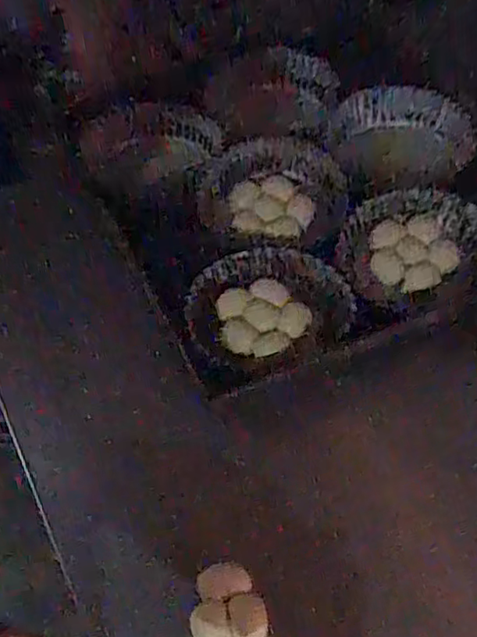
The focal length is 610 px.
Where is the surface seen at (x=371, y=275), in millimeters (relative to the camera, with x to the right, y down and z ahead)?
(142, -39, 683)

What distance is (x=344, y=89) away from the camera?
73.4 cm

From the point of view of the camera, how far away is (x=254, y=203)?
0.749 metres

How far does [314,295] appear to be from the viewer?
67.0 centimetres

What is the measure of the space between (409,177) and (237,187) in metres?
0.191

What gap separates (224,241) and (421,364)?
25.9cm

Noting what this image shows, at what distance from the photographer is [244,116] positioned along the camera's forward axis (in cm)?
72.8

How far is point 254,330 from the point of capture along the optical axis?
2.125 feet

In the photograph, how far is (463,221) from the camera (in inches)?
27.95

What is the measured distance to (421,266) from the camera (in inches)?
26.91

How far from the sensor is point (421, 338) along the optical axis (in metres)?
0.633

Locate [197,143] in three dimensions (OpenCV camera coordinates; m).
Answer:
(-0.044, -0.179, 0.754)

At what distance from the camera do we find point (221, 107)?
0.720 metres

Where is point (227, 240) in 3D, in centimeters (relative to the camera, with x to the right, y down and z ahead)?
(-1.2, -7.8, 72.9)
